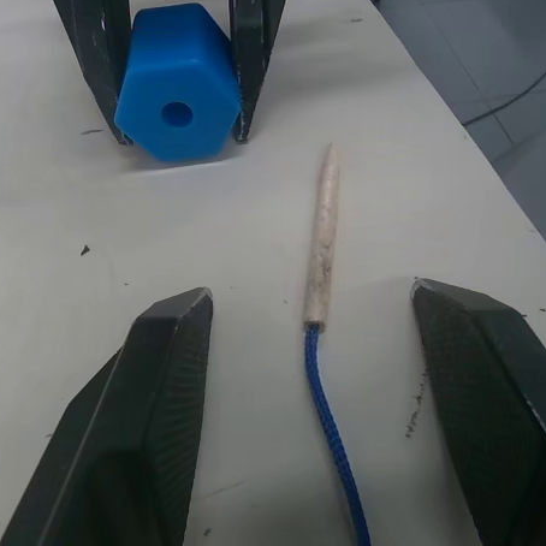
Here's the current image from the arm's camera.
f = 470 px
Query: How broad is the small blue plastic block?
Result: 2.7 centimeters.
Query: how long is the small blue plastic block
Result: 3.9 centimeters.
